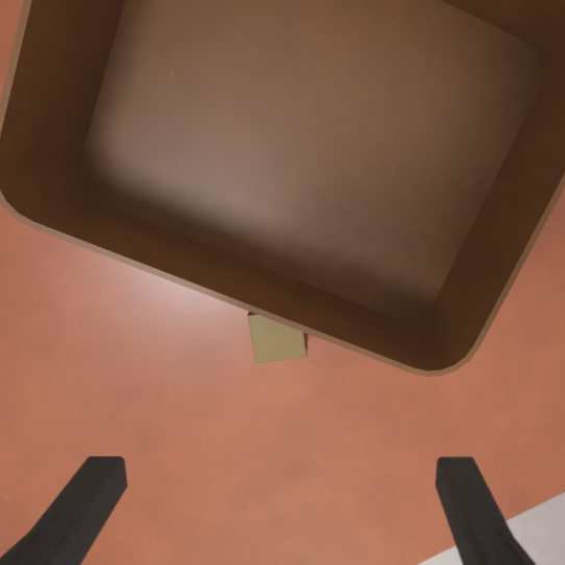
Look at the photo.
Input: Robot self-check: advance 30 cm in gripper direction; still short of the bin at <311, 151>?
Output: Nope
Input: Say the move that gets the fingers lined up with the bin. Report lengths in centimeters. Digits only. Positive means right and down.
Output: (+0.5, -8.3)
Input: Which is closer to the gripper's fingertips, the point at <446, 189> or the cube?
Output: cube
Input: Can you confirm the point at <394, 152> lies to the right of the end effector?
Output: Yep
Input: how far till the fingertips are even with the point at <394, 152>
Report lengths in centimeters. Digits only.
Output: 13.8
